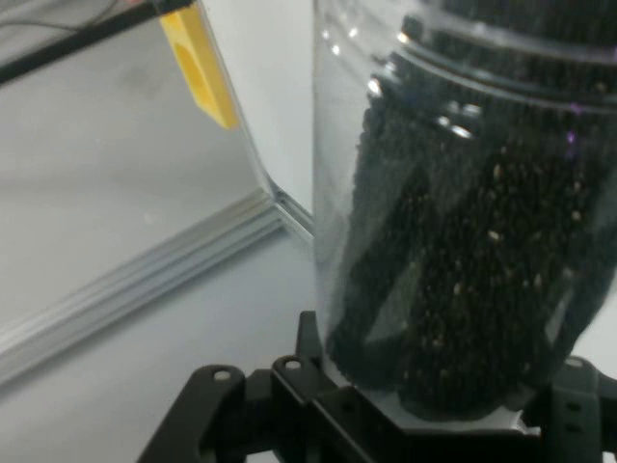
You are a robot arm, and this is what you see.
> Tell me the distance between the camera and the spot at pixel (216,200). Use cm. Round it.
115
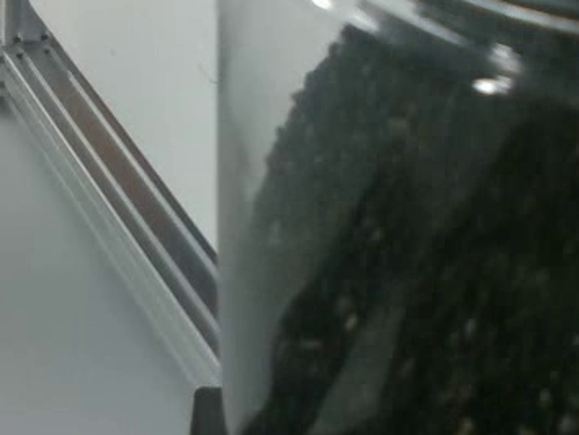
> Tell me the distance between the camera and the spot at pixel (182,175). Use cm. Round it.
63
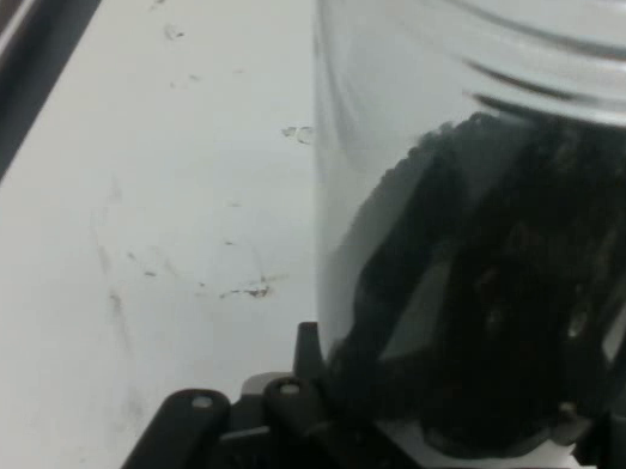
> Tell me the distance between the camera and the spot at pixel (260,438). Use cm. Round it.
13
